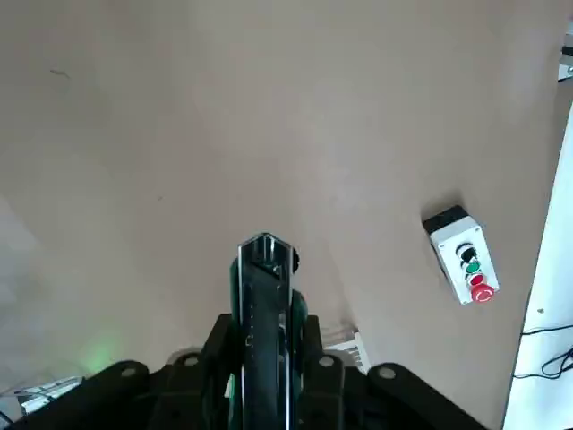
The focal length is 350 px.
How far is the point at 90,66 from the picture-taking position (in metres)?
0.423

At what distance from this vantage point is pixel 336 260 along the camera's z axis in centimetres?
62.2

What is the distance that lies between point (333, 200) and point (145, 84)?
31.3cm

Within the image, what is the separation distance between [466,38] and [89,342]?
80.8cm

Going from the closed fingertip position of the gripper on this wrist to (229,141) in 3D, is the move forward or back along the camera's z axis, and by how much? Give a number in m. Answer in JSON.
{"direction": "forward", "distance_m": 0.333}

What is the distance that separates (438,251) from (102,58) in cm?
55.7

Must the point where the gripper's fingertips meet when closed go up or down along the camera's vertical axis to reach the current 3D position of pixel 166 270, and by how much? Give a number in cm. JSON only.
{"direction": "down", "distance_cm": 3.7}

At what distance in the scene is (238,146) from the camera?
0.496 m

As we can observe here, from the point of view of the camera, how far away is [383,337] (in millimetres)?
747

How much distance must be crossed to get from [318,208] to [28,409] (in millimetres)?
757

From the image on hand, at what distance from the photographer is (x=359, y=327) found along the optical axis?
28.45 inches

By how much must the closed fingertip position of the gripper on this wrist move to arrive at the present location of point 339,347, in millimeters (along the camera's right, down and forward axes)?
(121, 226, 599)

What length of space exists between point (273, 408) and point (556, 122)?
0.607 metres

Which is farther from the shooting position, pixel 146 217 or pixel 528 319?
pixel 528 319

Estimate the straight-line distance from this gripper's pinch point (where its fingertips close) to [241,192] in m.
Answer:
0.395

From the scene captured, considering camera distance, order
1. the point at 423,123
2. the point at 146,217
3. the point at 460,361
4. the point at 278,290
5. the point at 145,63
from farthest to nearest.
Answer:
the point at 460,361, the point at 146,217, the point at 423,123, the point at 145,63, the point at 278,290

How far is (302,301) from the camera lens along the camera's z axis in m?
0.146

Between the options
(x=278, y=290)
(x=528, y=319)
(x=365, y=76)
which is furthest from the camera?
(x=528, y=319)

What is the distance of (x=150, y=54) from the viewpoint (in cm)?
42.2

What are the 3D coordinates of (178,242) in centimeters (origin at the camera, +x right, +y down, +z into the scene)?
(-18.0, 3.7, 57.0)

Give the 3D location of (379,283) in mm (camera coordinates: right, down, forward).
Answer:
(174, 121, 662)

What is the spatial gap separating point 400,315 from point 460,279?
169 mm

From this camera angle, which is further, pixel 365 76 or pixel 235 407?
pixel 365 76

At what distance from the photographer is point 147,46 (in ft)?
1.369

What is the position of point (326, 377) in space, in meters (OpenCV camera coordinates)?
(0.011, 0.045, 0.099)

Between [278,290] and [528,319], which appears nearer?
[278,290]

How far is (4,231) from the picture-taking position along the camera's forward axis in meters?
0.528
